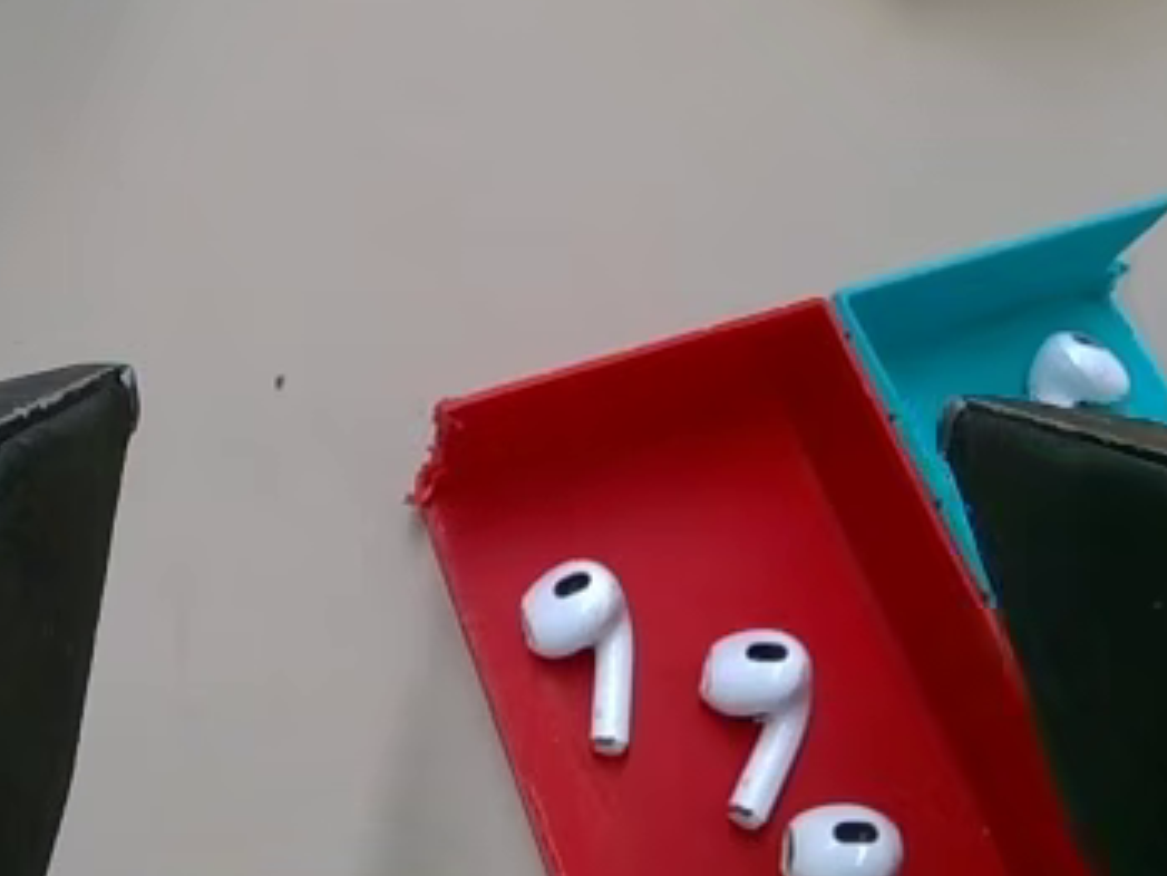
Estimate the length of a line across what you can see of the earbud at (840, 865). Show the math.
Physical size ≈ 1.7 cm
Endpoints: (784, 865), (901, 865)
Size in the image = 901 - 784 = 117 px
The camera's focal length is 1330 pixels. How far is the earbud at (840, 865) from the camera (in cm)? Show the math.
Depth = focal length × physical size / size in the image = 1330 × 1.7 / 117 = 19.3 cm
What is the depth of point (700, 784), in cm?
20.9
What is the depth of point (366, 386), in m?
0.241
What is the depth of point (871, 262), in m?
0.258
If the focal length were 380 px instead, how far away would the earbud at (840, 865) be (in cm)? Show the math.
Depth = focal length × physical size / size in the image = 380 × 1.7 / 117 = 5.5 cm
